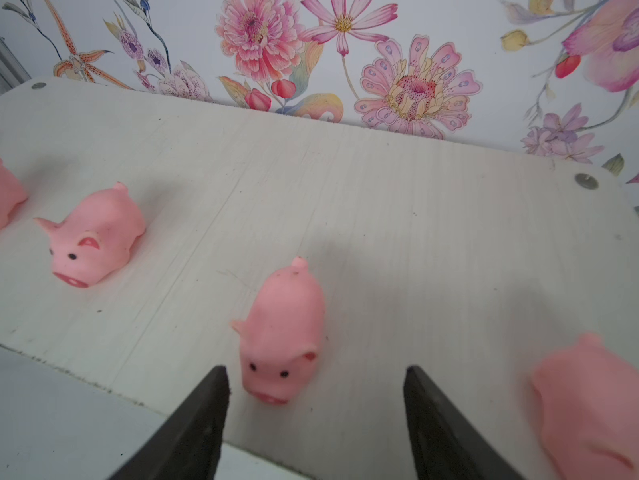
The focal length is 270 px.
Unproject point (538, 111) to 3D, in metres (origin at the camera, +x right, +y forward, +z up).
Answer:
(0.264, 0.323, 0.145)

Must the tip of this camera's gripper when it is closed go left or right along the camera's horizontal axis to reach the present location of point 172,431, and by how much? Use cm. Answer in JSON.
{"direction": "left", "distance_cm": 3.3}

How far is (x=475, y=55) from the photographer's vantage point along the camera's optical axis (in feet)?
0.98

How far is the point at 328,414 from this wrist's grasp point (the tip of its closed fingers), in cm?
1.7

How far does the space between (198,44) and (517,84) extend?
0.42m

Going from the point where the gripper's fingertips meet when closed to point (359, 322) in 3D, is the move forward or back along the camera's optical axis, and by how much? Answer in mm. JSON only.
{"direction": "forward", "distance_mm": 27}

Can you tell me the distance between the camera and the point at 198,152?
0.19 metres

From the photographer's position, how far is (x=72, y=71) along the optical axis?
0.46 m

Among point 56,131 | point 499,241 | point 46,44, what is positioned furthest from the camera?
point 46,44

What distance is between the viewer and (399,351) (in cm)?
11.7

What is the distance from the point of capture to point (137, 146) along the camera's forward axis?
0.20 metres

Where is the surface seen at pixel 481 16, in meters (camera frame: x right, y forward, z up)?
(0.167, 0.272, 0.215)

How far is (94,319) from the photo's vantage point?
0.12 m

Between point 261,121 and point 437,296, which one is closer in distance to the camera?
point 437,296

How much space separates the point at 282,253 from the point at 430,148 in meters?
0.13

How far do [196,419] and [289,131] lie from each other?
18.3cm

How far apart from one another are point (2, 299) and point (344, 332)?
0.17 m

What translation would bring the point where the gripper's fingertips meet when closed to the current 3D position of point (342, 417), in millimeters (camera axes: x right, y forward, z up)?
(10, 7, -15)

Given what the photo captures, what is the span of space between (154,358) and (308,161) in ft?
0.45

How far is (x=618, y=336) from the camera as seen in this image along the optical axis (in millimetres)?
121

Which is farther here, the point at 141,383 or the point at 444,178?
the point at 444,178

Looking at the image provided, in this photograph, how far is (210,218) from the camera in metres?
0.16

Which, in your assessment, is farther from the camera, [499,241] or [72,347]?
[499,241]

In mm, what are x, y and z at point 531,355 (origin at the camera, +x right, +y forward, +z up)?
(90, 117, -45)

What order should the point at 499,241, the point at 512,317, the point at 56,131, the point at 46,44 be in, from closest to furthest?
the point at 512,317 < the point at 499,241 < the point at 56,131 < the point at 46,44

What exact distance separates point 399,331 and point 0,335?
0.18 metres

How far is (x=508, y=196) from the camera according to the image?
0.17m
